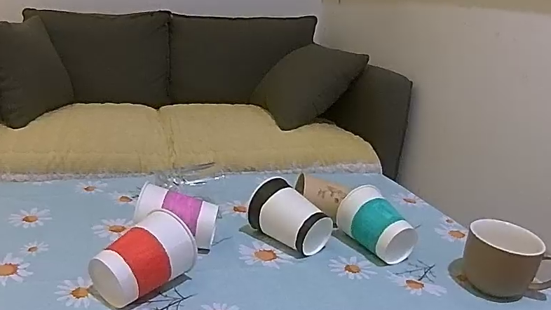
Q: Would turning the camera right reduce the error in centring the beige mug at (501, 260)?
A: yes
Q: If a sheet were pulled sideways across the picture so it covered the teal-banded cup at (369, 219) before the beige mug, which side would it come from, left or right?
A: left
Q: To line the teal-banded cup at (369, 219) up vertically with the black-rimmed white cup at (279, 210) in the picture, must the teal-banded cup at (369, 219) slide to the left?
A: yes
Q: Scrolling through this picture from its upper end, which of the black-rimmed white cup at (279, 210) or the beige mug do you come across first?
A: the black-rimmed white cup
